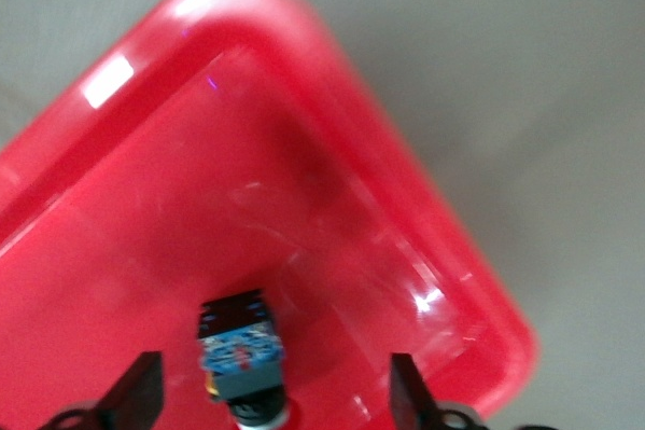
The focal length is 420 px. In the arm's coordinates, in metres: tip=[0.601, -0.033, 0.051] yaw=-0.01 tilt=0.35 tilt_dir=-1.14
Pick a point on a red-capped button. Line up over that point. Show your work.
Red-capped button: pixel (240, 359)
Going straight down, the gripper lands at: (266, 284)
Offset right in the picture ≈ -0.016 m
Offset up in the picture ≈ -0.022 m
Picture right, in the arm's axes = (cos(yaw), sin(yaw)) = (cos(-0.01), sin(-0.01)) = (1.000, -0.010)
Picture up, in the arm's axes = (-sin(yaw), cos(yaw)) = (0.010, 1.000)
Move = offset right × picture right + offset up × picture up = -0.016 × (1.000, -0.010) + (-0.022) × (0.010, 1.000) = (-0.016, -0.022) m
Goal = tip + move = (0.601, -0.033) + (-0.016, -0.022) = (0.585, -0.055) m
Length of the move = √((-0.016)² + (-0.022)²) = 0.027 m
Already lined up (within 0.02 m)? 0.027 ≥ 0.02, so no
